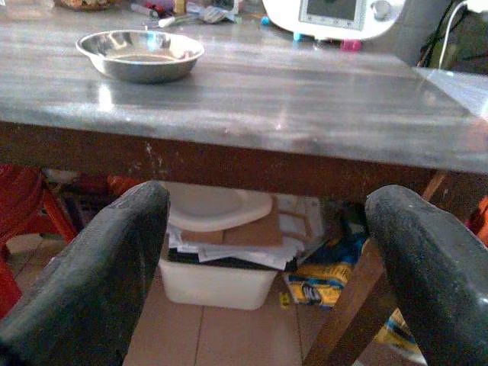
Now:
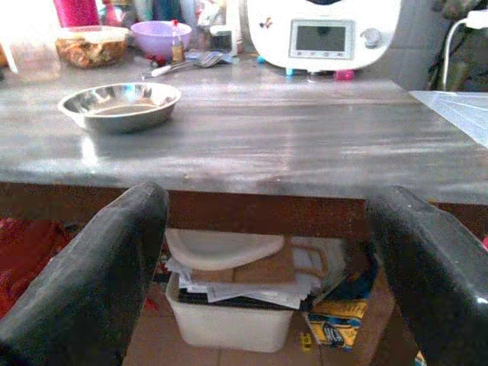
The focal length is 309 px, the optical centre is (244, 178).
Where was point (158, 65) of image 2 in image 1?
[158, 15]
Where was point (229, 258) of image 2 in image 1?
[219, 220]
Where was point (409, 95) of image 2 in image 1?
[413, 71]
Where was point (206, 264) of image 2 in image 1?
[196, 226]
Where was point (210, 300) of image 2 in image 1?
[199, 260]
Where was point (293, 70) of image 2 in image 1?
[301, 35]
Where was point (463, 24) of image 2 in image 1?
[465, 6]
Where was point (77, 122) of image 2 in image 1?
[96, 66]
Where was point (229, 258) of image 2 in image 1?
[219, 221]
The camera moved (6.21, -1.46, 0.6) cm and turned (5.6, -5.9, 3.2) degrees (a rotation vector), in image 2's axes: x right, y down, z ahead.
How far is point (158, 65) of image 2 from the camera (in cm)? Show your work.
Match in image 1: (158, 15)
Lens distortion: small
Corrected for the turn = (158, 15) rotated by (-5.6, 5.9, -3.2) degrees = (187, 59)
Shift in x = 187 - 158 = 29 px
Pixels from centre = 187 - 244 = -57 px
Depth = (focal length * move right - pixels from centre * move ahead) / shift = (309 * 6.21 - (-57) * 0.6) / 29 = (1918.89 - (-34.2)) / 29 = 1953.09 / 29 = 67.3 cm
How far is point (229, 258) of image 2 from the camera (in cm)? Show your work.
Match in image 1: (219, 220)
Lens distortion: small
Corrected for the turn = (219, 220) rotated by (-5.6, 5.9, -3.2) degrees = (254, 252)
Shift in x = 254 - 229 = 25 px
Pixels from centre = 254 - 244 = 10 px
Depth = (focal length * move right - pixels from centre * move ahead) / shift = (309 * 6.21 - 10 * 0.6) / 25 = (1918.89 - 6) / 25 = 1912.89 / 25 = 76.5 cm
